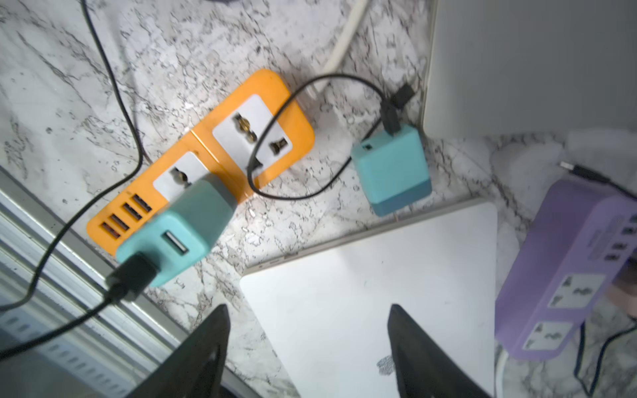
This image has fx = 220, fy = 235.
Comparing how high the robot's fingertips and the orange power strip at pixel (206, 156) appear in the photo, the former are lower.
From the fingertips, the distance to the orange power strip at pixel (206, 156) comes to 10.0 centimeters.
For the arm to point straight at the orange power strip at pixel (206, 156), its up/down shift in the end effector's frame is 4.8 centimeters up.
